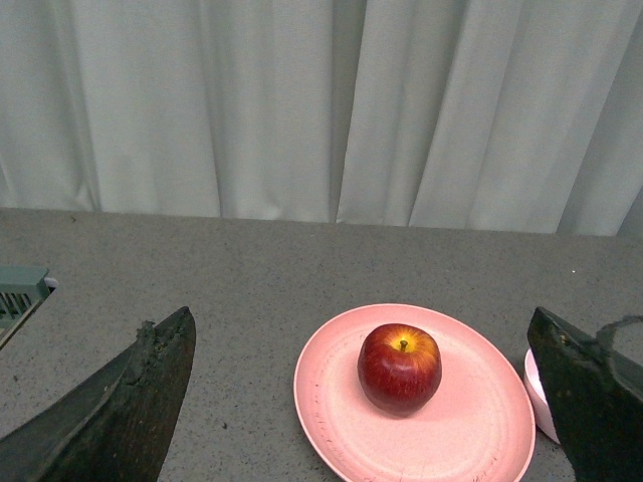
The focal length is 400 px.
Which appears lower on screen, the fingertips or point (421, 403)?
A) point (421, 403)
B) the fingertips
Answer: A)
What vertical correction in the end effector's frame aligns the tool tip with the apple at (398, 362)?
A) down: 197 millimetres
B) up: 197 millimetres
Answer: A)
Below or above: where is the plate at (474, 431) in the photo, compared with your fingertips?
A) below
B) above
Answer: A)
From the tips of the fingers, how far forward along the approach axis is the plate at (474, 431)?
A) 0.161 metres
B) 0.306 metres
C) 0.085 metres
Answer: A)
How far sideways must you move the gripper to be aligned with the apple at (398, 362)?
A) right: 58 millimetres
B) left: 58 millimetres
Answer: A)
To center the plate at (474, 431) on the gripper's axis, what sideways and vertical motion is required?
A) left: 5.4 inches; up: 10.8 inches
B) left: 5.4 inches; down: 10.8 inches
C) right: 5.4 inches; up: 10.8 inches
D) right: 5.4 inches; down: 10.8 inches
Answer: D)
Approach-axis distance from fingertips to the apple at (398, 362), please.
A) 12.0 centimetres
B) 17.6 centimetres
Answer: B)
